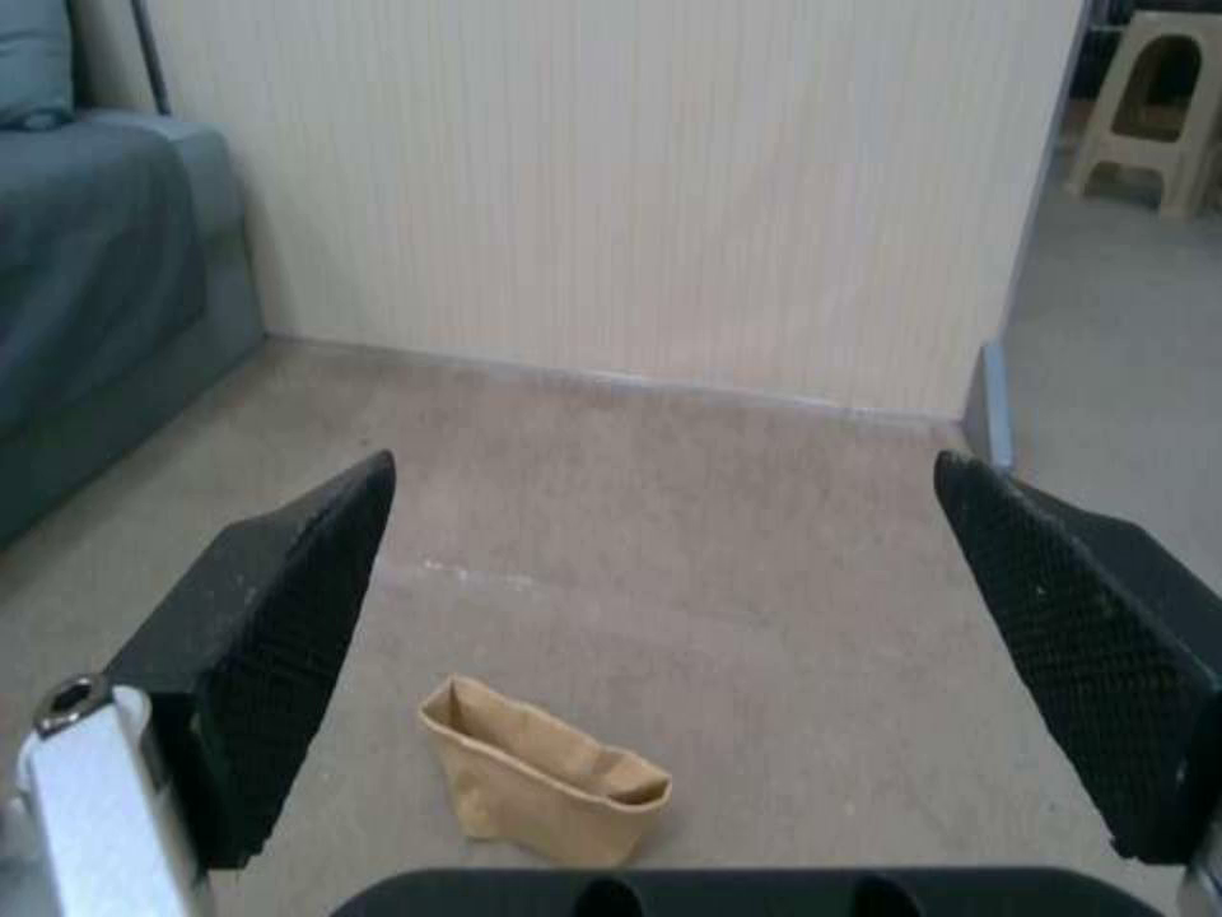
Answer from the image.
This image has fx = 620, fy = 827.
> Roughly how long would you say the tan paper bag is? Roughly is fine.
around 18 centimeters
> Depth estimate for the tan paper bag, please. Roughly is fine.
around 49 centimeters
